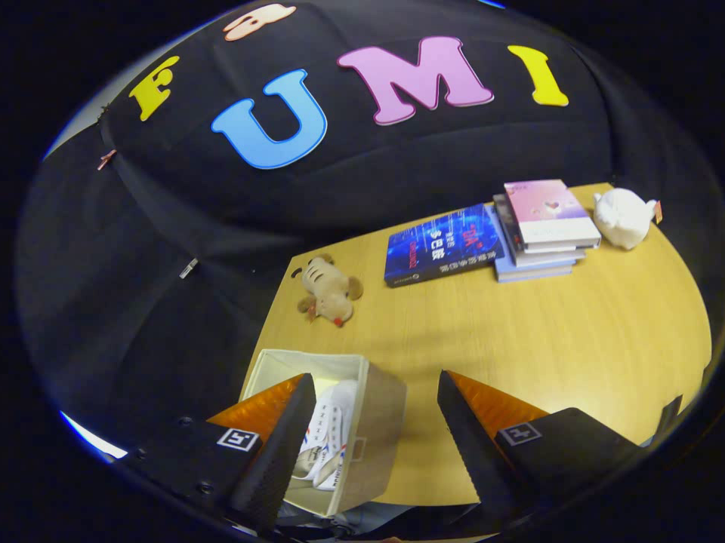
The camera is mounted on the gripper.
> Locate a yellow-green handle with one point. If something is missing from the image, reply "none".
none
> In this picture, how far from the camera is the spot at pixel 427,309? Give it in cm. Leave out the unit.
48.7
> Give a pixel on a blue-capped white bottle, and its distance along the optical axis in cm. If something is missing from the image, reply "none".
none
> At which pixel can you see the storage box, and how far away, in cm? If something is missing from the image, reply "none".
378,422, 26.6 cm
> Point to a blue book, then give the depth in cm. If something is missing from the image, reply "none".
442,245, 52.4 cm
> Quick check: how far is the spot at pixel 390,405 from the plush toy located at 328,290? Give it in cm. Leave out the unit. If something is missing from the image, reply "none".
34.6
